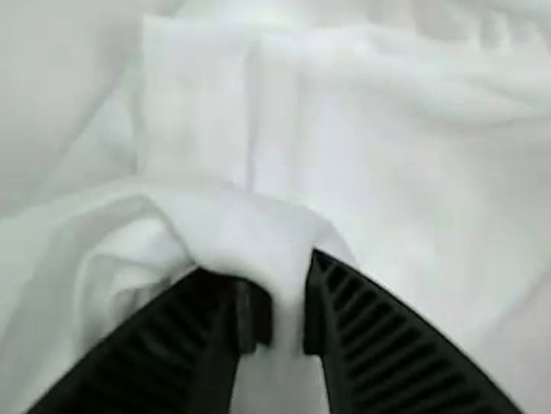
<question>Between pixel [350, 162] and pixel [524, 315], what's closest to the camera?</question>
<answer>pixel [350, 162]</answer>
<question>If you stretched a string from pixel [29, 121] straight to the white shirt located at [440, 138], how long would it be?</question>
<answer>115 mm</answer>
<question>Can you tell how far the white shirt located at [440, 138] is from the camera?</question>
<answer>170 mm</answer>
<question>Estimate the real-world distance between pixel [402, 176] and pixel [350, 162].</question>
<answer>14 mm</answer>
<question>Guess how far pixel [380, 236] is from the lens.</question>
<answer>176 mm</answer>
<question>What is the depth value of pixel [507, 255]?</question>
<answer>178 mm</answer>
